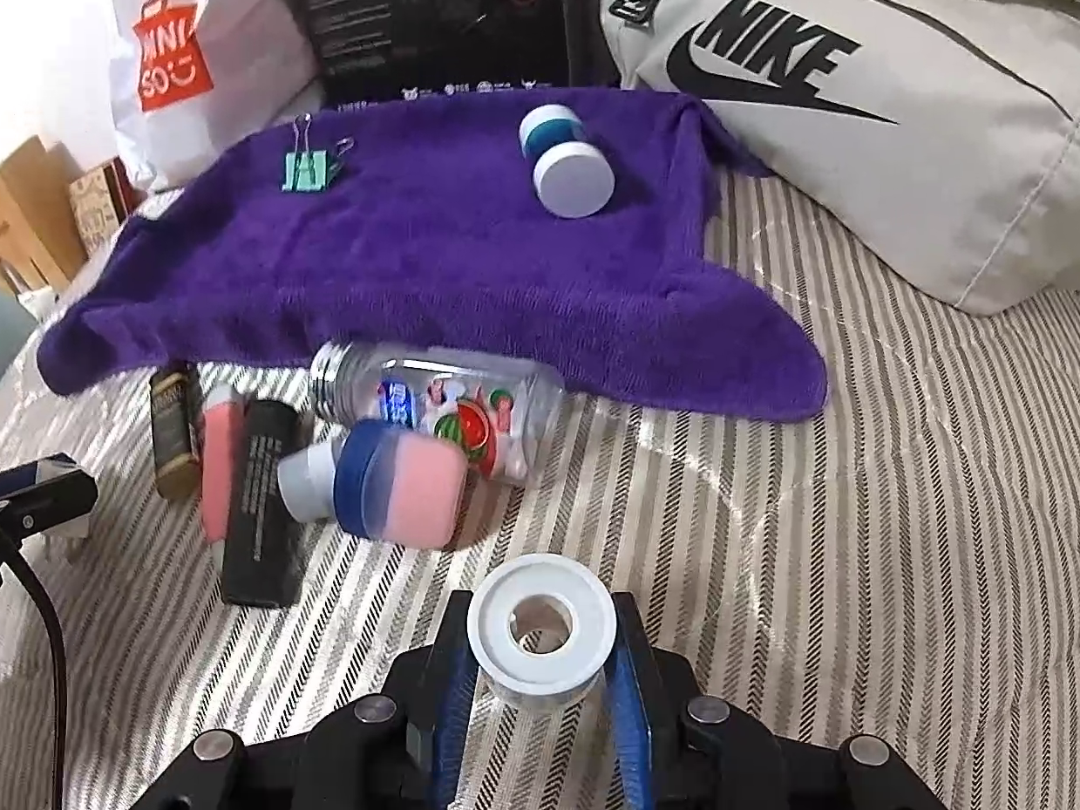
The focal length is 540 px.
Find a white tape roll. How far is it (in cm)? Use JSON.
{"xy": [542, 623], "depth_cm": 11.0}
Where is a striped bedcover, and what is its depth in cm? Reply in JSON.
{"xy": [974, 568], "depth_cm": 13.4}
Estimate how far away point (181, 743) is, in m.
0.129
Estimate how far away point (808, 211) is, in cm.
23.8
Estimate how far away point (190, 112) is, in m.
0.293
